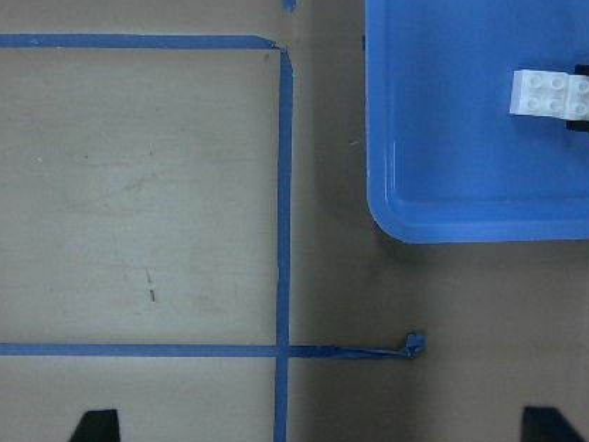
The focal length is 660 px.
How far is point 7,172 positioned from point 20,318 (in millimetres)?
115

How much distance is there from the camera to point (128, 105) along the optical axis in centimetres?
48.5

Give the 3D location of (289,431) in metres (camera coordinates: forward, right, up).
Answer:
(0.538, -0.004, -0.168)

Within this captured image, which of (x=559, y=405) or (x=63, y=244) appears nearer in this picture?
(x=63, y=244)

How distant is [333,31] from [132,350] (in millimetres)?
291

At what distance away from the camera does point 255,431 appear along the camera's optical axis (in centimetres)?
53.7

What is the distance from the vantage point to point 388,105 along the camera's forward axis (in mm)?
487

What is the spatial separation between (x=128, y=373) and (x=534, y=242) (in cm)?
33.3

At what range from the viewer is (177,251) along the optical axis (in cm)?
50.7

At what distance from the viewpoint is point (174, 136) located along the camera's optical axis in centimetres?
49.0

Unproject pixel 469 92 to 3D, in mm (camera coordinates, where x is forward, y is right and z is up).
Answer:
(488, 130, 95)

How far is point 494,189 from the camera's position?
19.78 inches

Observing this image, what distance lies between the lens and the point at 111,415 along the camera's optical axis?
0.464 feet

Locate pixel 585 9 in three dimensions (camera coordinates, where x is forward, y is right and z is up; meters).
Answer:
(0.478, 0.213, 0.155)

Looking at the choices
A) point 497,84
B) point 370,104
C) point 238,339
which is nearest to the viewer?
point 370,104

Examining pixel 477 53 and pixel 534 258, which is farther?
pixel 534 258

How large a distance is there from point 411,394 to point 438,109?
8.87 inches

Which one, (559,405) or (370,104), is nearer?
(370,104)

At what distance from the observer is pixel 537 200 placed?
0.51 meters

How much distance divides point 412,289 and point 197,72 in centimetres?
23.4

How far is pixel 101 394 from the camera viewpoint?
0.53 meters

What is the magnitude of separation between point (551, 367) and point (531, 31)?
0.855 ft

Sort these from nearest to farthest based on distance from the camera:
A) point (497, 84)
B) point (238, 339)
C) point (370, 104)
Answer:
point (370, 104), point (497, 84), point (238, 339)
